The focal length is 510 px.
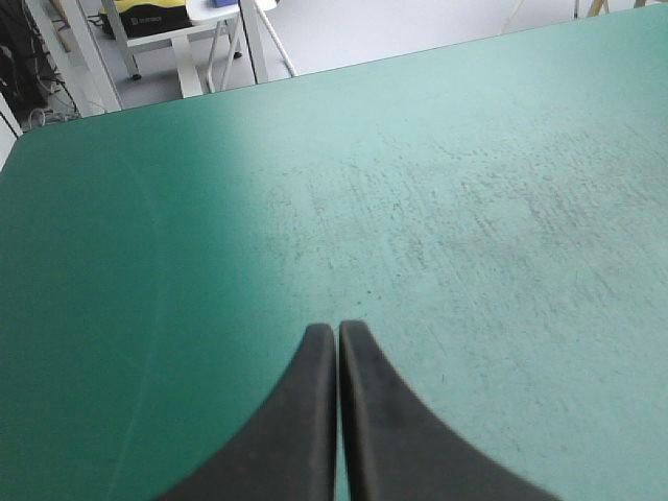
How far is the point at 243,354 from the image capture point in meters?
0.389

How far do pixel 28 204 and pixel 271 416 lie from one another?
59.4 cm

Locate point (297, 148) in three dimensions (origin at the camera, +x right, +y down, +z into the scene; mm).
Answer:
(-37, -89, 601)

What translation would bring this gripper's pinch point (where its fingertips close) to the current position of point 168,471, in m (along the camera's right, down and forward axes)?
(-0.103, 0.123, 0.207)

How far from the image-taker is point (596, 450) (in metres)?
0.309

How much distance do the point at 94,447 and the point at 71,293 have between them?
160 millimetres

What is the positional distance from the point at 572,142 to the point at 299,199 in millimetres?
295

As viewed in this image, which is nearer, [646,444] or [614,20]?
[646,444]

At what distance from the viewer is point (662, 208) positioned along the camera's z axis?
0.460 metres

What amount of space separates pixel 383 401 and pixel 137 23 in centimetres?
292.2

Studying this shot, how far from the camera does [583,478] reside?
0.298 metres

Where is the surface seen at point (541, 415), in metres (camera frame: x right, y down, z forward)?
(0.133, 0.121, 0.329)

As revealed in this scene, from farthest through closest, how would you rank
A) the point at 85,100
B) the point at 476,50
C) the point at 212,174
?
1. the point at 85,100
2. the point at 476,50
3. the point at 212,174

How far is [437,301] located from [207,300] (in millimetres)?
190

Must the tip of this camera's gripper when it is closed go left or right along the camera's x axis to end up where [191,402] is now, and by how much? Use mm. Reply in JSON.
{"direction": "left", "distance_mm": 98}

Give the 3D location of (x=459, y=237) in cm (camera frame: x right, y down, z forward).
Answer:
(11.6, 1.1, 46.0)

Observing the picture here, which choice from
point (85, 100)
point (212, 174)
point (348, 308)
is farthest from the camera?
point (85, 100)

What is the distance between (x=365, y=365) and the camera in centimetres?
9.4

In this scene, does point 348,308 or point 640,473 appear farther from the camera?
point 348,308

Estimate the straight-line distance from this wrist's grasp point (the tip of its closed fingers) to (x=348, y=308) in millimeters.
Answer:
294

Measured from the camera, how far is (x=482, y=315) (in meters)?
0.392

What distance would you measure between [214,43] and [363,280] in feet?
8.175

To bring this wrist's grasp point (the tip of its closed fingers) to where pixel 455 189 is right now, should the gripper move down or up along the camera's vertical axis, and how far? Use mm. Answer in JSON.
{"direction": "up", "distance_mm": 67}

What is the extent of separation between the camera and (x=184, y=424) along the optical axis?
35.0cm

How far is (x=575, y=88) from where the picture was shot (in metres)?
0.635

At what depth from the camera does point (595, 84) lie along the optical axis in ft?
2.085
